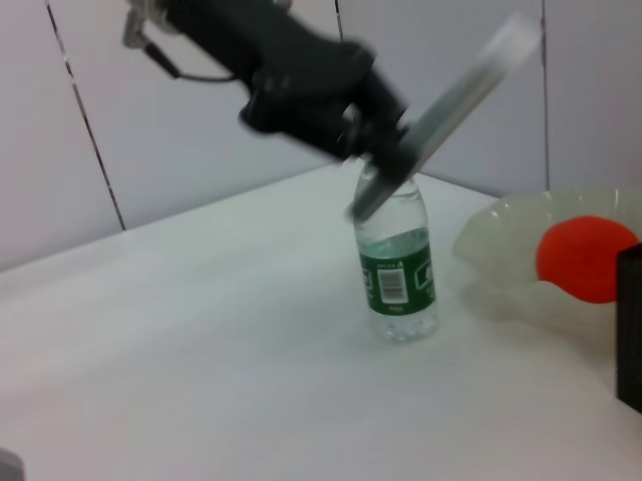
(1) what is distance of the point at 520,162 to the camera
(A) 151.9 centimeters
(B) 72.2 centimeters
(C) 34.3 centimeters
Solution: (B) 72.2 centimeters
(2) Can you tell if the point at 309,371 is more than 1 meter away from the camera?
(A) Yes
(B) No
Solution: (B) No
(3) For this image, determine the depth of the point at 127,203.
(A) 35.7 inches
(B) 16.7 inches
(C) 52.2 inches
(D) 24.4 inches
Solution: (A) 35.7 inches
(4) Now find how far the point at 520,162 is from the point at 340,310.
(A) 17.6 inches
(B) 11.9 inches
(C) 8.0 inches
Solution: (B) 11.9 inches
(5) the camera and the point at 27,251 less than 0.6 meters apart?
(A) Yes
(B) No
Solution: (B) No
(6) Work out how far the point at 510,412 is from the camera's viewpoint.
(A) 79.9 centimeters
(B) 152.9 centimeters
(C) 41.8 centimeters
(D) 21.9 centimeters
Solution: (C) 41.8 centimeters
